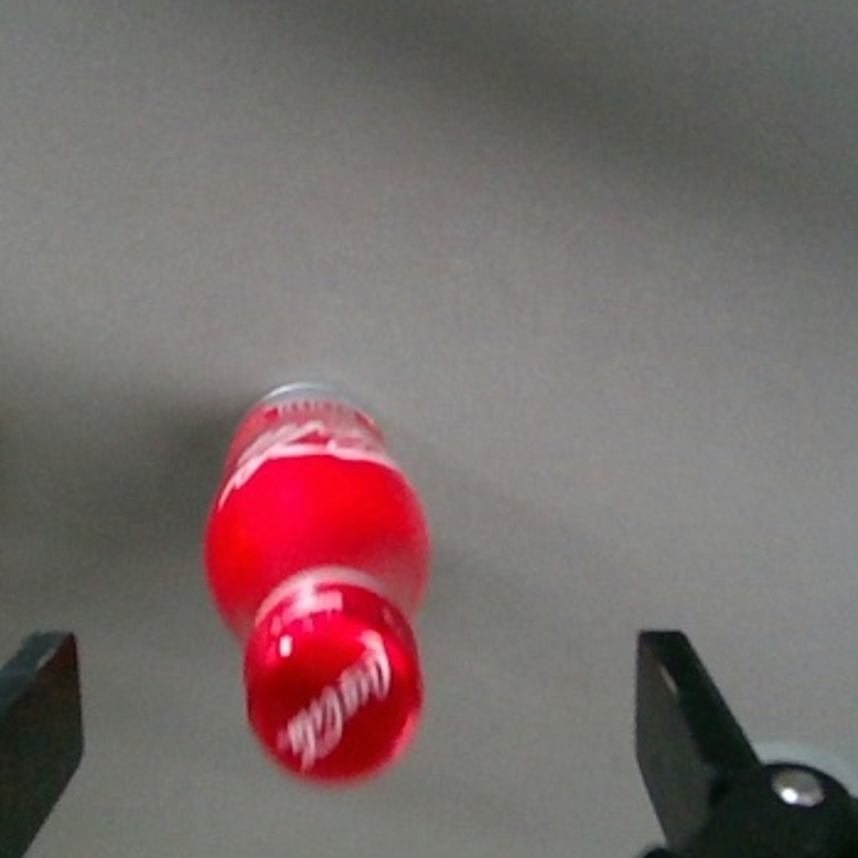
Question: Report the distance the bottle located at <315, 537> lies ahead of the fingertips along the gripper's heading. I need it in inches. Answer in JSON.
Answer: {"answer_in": 1.1}

